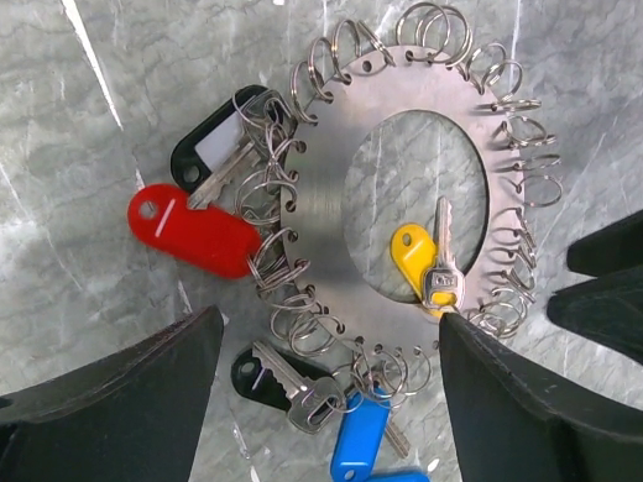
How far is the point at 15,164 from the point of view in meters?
0.151

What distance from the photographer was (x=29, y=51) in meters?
0.150

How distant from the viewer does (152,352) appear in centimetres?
10.5

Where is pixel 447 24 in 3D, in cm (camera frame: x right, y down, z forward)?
(5.7, -9.8, 21.9)

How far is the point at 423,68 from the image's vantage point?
0.214m

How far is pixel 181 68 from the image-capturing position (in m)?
0.170

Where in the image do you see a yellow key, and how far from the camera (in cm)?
[421, 260], 22.0 cm

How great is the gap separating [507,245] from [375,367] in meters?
0.097

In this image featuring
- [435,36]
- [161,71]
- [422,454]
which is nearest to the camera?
[161,71]

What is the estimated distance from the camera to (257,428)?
0.196 meters

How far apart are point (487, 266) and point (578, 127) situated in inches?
3.94

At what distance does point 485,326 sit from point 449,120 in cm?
10.8

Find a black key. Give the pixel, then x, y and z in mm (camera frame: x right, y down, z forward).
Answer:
(278, 381), at (-17, 57, 195)

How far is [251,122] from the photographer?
17.9 cm

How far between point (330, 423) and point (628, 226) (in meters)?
0.147

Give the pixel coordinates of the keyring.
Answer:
[338, 199]

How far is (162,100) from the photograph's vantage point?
6.61 inches

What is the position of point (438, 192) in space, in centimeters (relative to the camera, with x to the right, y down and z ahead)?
(5.5, -2.3, 22.7)

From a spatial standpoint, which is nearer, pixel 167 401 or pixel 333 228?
pixel 167 401

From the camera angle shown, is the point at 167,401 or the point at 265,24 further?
the point at 265,24
